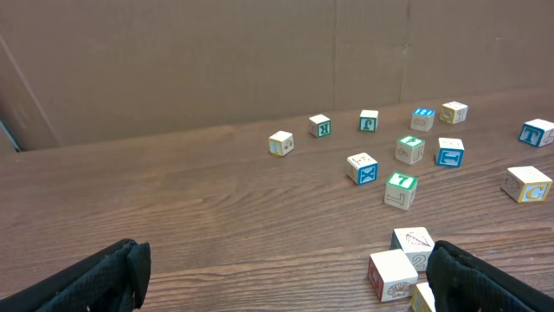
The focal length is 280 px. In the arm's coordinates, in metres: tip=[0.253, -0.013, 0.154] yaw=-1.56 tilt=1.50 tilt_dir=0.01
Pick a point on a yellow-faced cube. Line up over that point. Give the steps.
Yellow-faced cube: pixel (281, 142)
Going straight down, the gripper lands: below the image
Offset right in the image ≈ -0.005 m
Offset up in the image ≈ 0.346 m
Image right, in the arm's axes = (cos(yaw), sin(yaw)) = (cos(-1.56), sin(-1.56)) = (0.011, -1.000)
Image up, in the arm's axes = (-sin(yaw), cos(yaw)) = (1.000, 0.011)
Move = offset right × image right + offset up × image up = -0.005 × (0.011, -1.000) + 0.346 × (1.000, 0.011) = (0.346, 0.009) m
Target = tip + move = (0.253, -0.013) + (0.346, 0.009) = (0.599, -0.004) m
Distance to move = √(0.346² + 0.009²) = 0.346 m
Lined up to begin with (within 0.02 m)? 0.346 ≥ 0.02, so no
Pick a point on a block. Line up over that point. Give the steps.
Block: pixel (525, 183)
Going straight down, the gripper lands: below the image
Offset right in the image ≈ 0.270 m
Offset up in the image ≈ 0.192 m
Image right, in the arm's axes = (cos(yaw), sin(yaw)) = (cos(-1.56), sin(-1.56)) = (0.011, -1.000)
Image up, in the arm's axes = (-sin(yaw), cos(yaw)) = (1.000, 0.011)
Move = offset right × image right + offset up × image up = 0.270 × (0.011, -1.000) + 0.192 × (1.000, 0.011) = (0.195, -0.268) m
Target = tip + move = (0.253, -0.013) + (0.195, -0.268) = (0.448, -0.281) m
Distance to move = √(0.195² + (-0.268)²) = 0.331 m
Lined up to begin with (within 0.02 m)? 0.331 ≥ 0.02, so no
